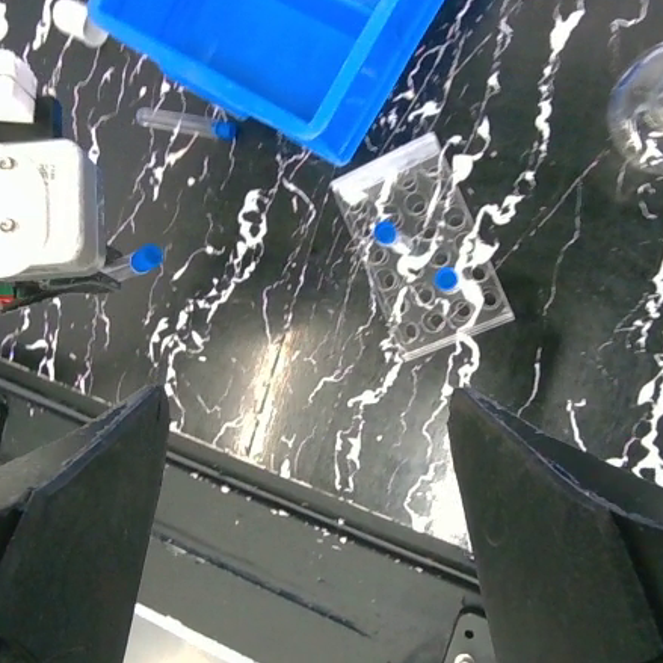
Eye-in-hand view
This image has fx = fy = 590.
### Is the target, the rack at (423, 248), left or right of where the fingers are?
right

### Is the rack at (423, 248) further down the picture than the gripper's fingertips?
no

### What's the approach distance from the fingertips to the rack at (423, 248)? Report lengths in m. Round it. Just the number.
0.23

